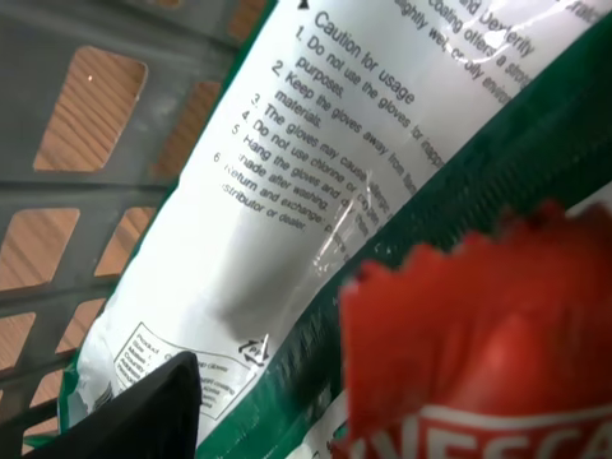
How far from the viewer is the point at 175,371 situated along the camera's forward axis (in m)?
0.087

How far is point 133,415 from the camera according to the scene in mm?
69

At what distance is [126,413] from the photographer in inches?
2.69

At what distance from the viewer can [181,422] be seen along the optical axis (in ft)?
0.294

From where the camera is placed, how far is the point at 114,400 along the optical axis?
0.072 m

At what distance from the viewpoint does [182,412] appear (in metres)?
0.090
